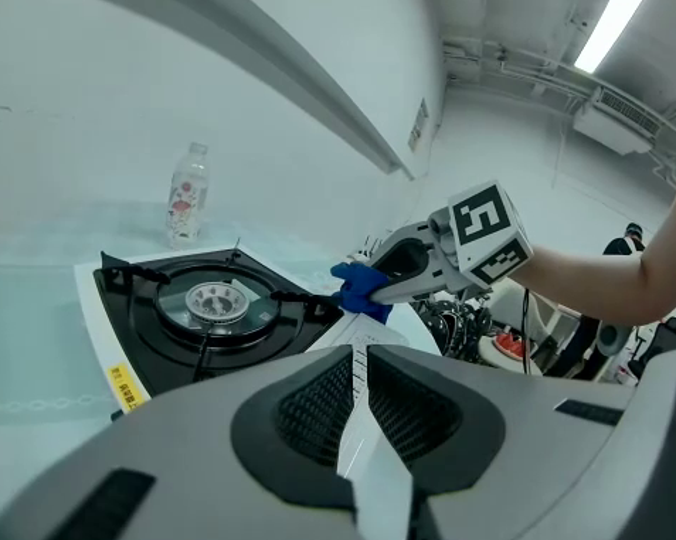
Taking depth into account, what's the distance between the spot at pixel (474, 131) and the spot at pixel (474, 155)? Report lengths in feet. -> 1.2
Find which of the spot at pixel (284, 370) and the spot at pixel (474, 155) lies farther from the camera. -> spot at pixel (474, 155)
How far from the camera would you say the spot at pixel (440, 108) is? Report lengths in feet. -> 7.2
How far from the camera would you say the spot at pixel (359, 209) is? Report lengths in feet. -> 6.3
Is the spot at pixel (413, 166) less than 20 ft from the camera? Write 1 for yes and 0 for no. -> 1
